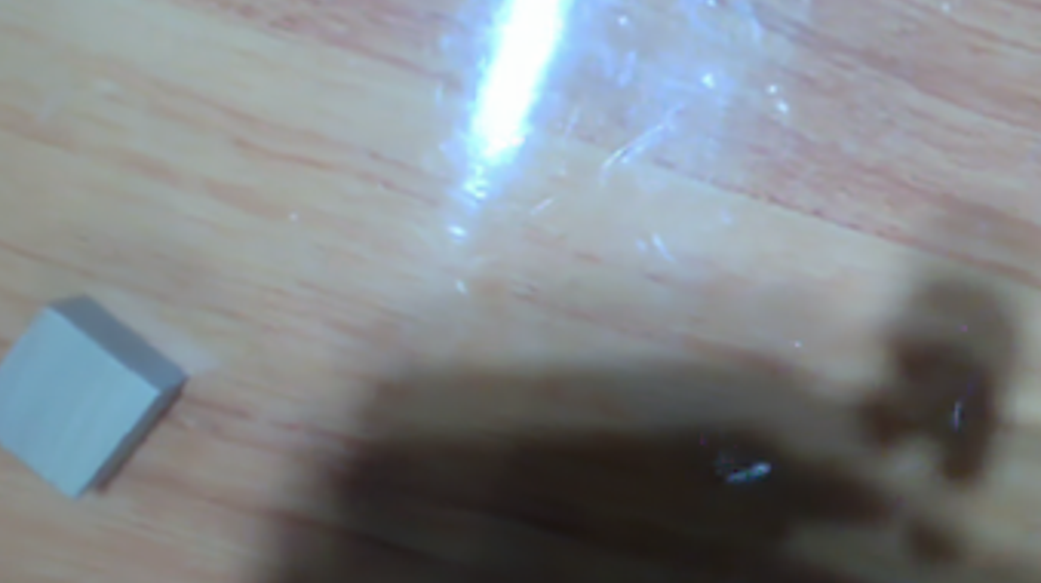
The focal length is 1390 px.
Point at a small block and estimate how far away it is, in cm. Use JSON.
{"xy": [75, 397], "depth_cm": 28.5}
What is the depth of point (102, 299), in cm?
31.2
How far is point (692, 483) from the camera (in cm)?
31.4
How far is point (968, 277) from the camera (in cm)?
30.3
